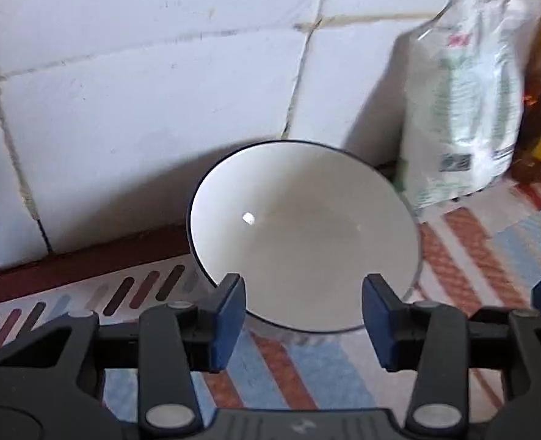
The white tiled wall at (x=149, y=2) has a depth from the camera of 16.5cm.
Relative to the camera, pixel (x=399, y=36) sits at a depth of 24.6cm.
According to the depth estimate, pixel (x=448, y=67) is 25.5cm from the camera.
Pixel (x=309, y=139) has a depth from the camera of 28.9cm.
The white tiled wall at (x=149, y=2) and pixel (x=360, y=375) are 21.3cm apart.
